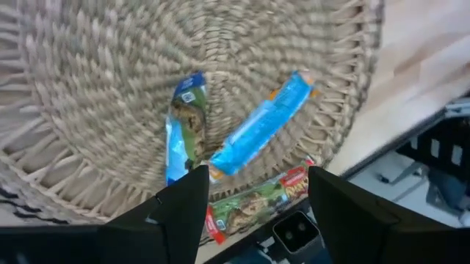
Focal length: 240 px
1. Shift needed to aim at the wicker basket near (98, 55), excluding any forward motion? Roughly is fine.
left: 104mm / up: 51mm
